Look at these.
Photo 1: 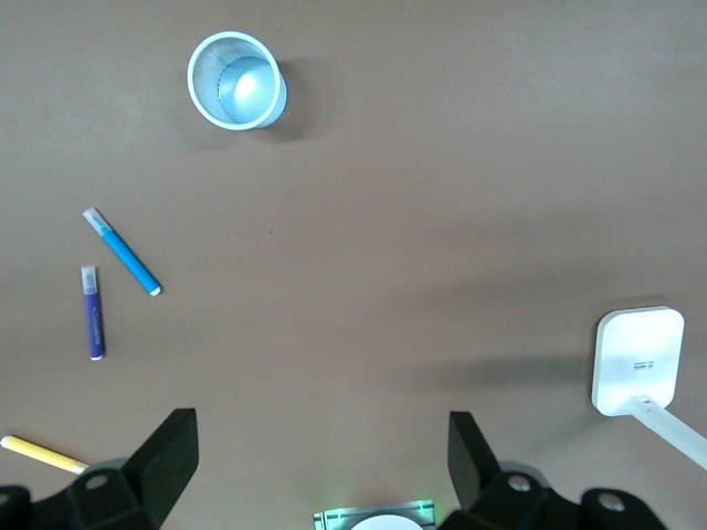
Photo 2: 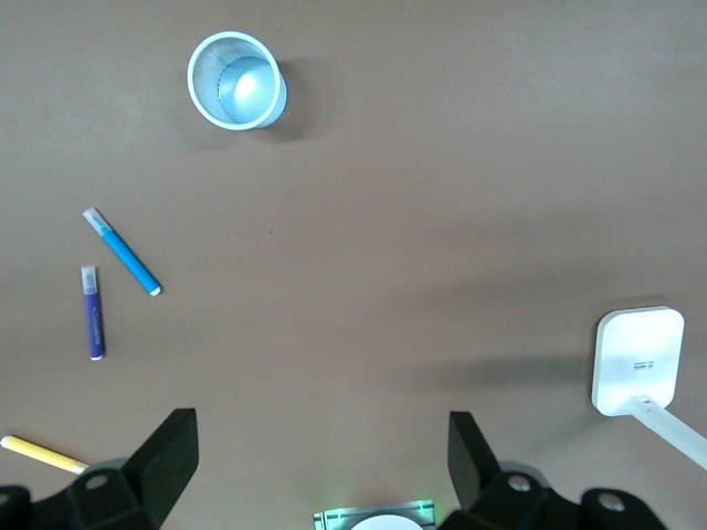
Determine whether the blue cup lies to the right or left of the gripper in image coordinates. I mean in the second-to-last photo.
Left
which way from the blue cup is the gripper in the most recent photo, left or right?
Right
